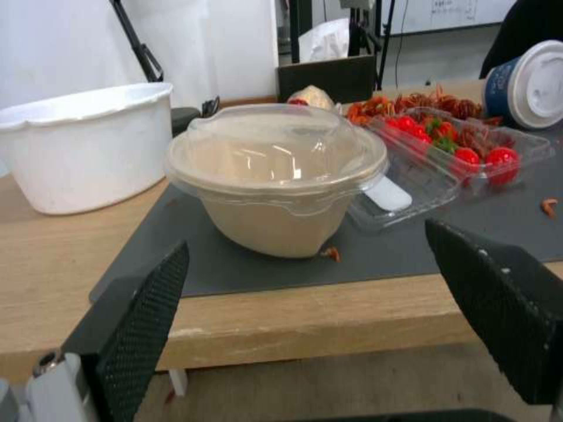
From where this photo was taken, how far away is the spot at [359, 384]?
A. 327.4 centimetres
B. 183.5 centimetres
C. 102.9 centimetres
C.
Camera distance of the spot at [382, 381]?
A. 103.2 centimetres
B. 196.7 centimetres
A.
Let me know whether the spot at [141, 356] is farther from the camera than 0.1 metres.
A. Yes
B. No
B.
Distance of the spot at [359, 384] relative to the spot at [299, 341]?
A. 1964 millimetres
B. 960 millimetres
B.
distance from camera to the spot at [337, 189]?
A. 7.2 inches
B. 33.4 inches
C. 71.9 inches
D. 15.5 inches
A.
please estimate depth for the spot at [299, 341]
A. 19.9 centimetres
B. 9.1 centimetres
A.
